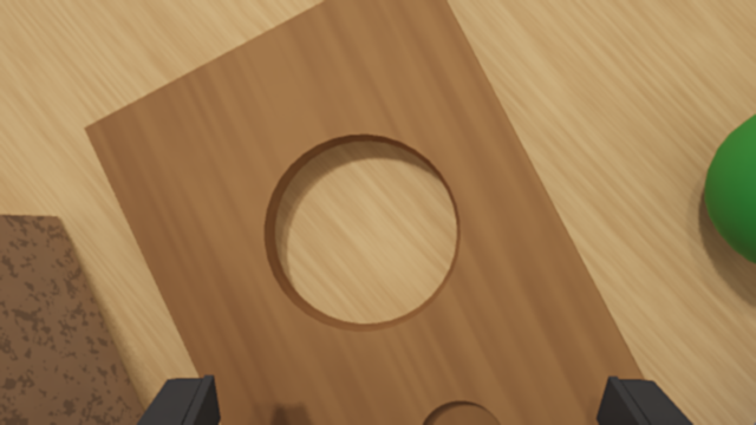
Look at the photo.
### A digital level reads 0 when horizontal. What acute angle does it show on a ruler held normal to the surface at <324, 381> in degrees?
90°

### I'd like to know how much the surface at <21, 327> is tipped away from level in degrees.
90°

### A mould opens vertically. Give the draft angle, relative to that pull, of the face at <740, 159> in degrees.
13°

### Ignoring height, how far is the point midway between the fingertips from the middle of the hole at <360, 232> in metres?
0.036 meters

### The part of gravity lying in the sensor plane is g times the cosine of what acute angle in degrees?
86°

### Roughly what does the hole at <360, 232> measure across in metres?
0.053 meters

